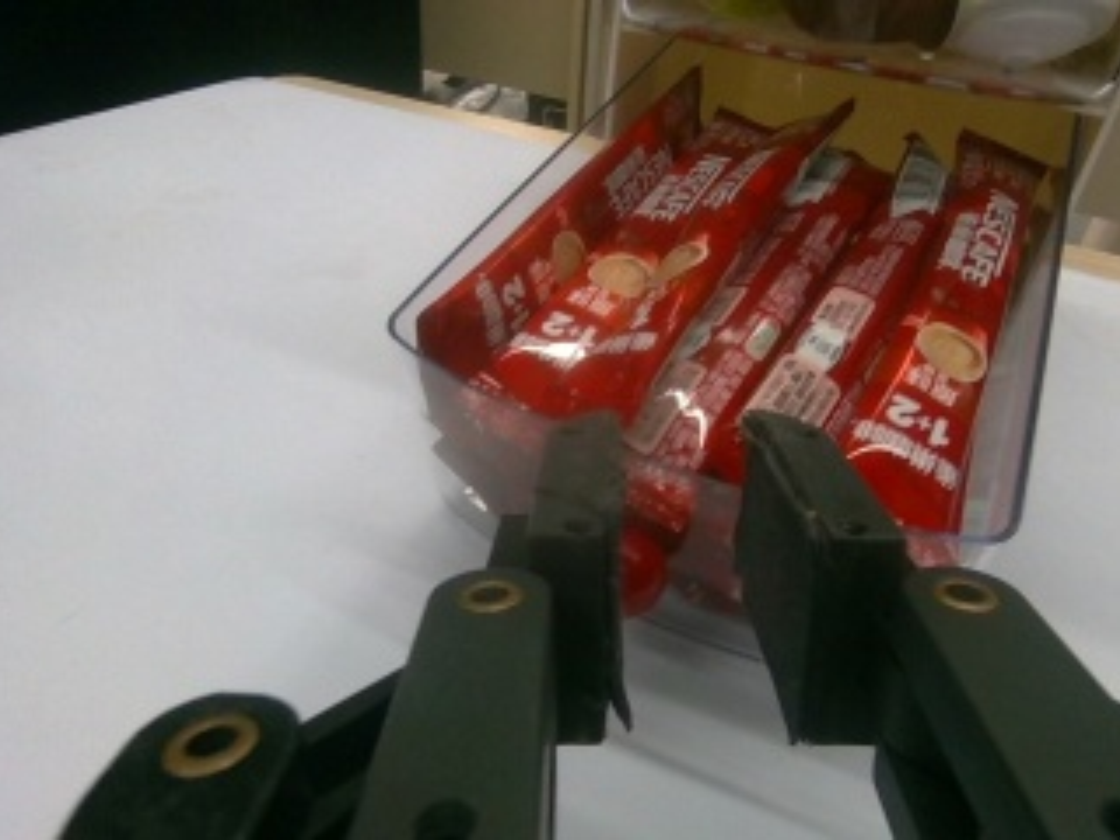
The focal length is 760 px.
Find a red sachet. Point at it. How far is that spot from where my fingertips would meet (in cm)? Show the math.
Where the fingertips would meet: at (671, 464), depth ≈ 11.2 cm
Red sachet: at (470, 323), depth ≈ 16.3 cm
Ahead = object depth - fingertip depth = 16.3 - 11.2 = 5.1 cm
Right of the fingertips ≈ -3.9 cm
Down from the fingertips ≈ -2.7 cm
Total distance = √(ahead² + right² + down²) = √(5.1² + (-3.9)² + (-2.7)²) = 7.0 cm
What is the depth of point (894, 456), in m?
0.140
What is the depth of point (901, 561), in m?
0.072
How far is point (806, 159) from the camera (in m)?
0.208
